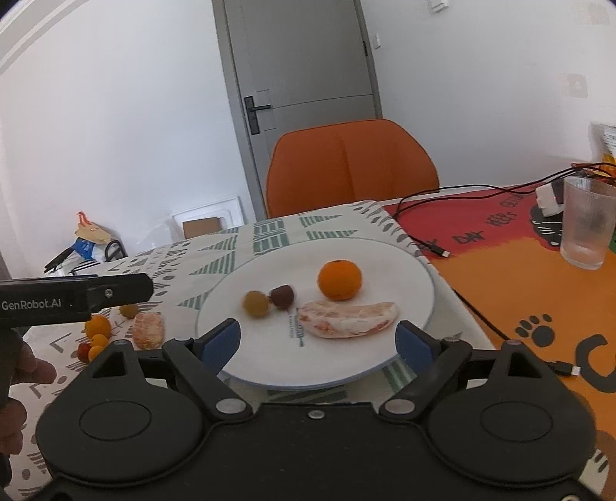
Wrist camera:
straight-line distance the spot at pixel (x=97, y=172) to the spot at pixel (x=120, y=69) (meters) = 0.71
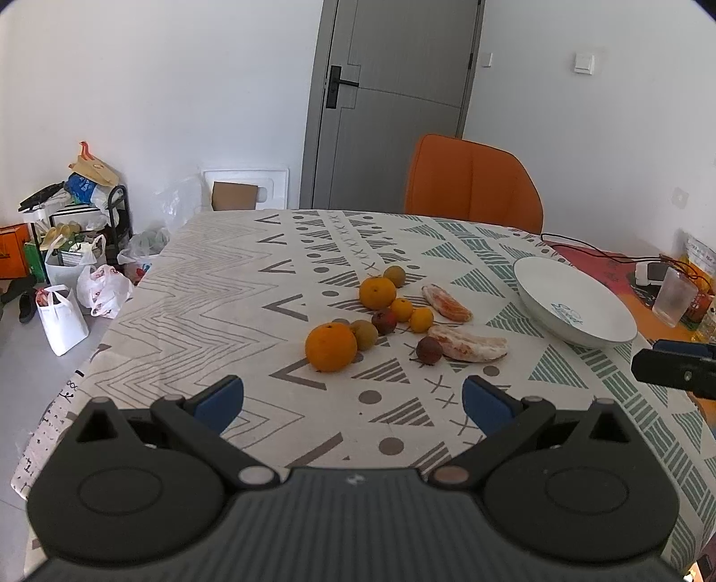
straight-line distance the spot at pixel (x=281, y=61) to the spot at pixel (x=204, y=74) (meters) = 0.39
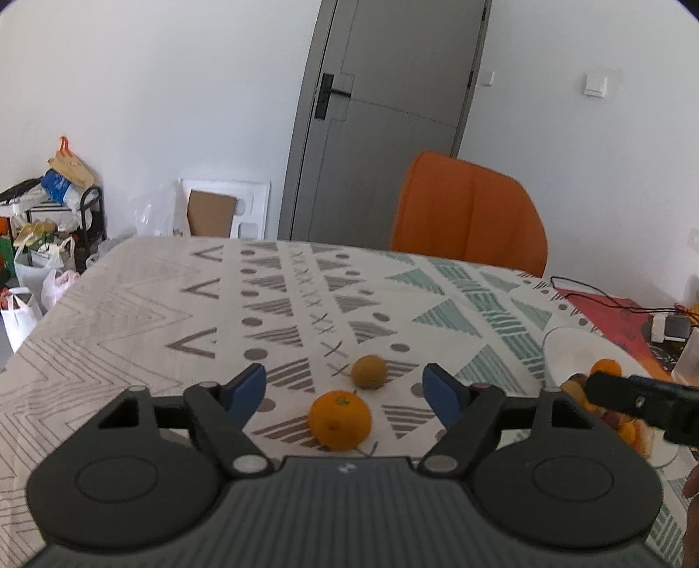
straight-line distance the spot at pixel (x=372, y=31) to the spot at pixel (x=307, y=89) (meters) = 0.45
